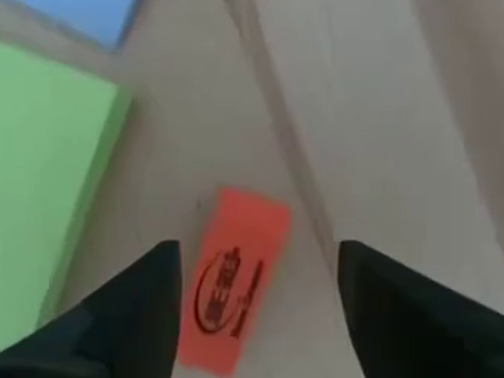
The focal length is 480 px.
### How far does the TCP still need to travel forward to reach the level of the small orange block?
0.6 in.

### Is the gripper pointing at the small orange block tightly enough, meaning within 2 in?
Yes.

